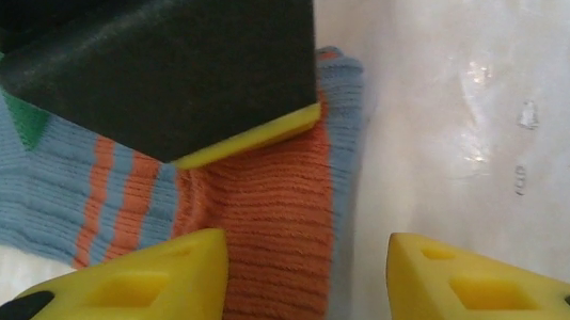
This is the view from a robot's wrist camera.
1. Horizontal alignment with the striped sock seen at (80, 200) requires moving which way, left or right? Tell me briefly.
Hmm, left.
2. I need the approach-axis distance from the fingertips to the striped sock seen at (80, 200). Answer in a sentence.
It's 1.9 inches.
